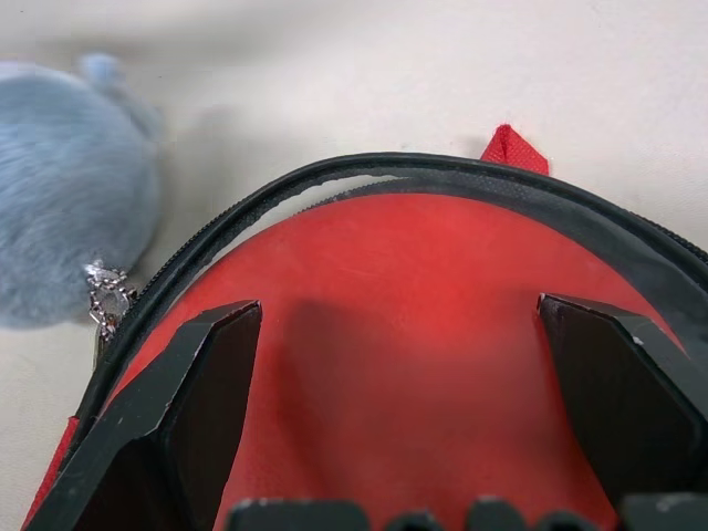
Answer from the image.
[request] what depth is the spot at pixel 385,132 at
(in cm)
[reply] The camera is 17.6 cm from the spot at pixel 385,132.
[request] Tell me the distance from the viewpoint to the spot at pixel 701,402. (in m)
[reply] 0.060 m, roughly.
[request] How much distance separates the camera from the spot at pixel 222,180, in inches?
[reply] Looks like 6.9 in.
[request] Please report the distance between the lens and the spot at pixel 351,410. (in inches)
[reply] The camera is 3.9 in from the spot at pixel 351,410.
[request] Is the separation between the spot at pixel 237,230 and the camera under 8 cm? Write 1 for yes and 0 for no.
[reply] 0
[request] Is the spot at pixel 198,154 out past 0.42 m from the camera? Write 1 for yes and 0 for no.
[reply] 0
